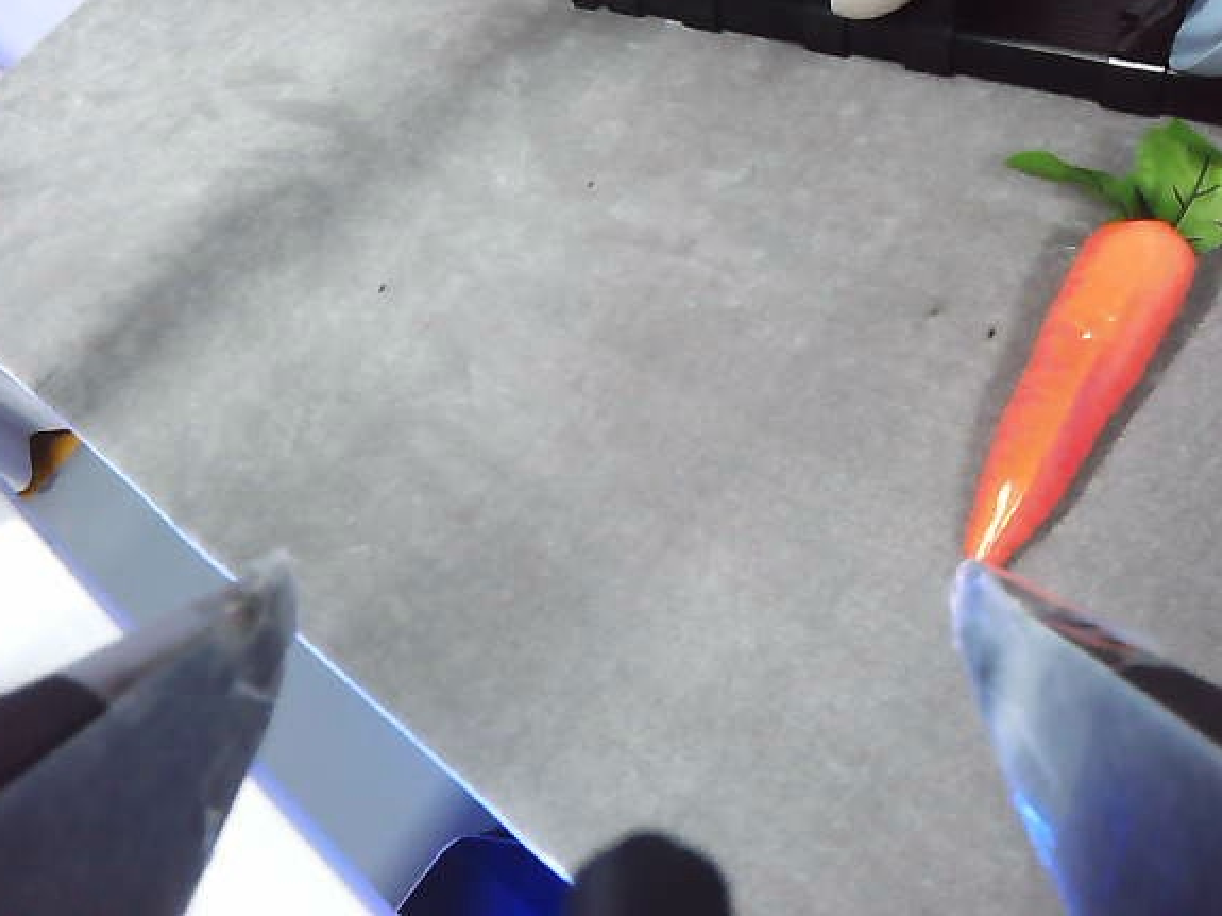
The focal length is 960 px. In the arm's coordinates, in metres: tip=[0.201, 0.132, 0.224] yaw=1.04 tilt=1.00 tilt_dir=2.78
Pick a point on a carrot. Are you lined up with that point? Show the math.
Carrot: at (1118, 300)
Going straight down, the gripper lands at: (802, 864)
Offset right in the image ≈ 0.129 m
Offset up in the image ≈ 0.164 m
Image right, in the arm's axes = (cos(yaw), sin(yaw)) = (cos(1.04), sin(1.04)) = (0.506, 0.862)
Image up, in the arm's axes = (-sin(yaw), cos(yaw)) = (-0.862, 0.506)
Move = offset right × image right + offset up × image up = 0.129 × (0.506, 0.862) + 0.164 × (-0.862, 0.506) = (-0.076, 0.194) m
Goal = tip + move = (0.201, 0.132) + (-0.076, 0.194) = (0.125, 0.326) m
Distance to move = √((-0.076)² + 0.194²) = 0.208 m
Lined up (within 0.02 m)? 0.208 ≥ 0.02, so no
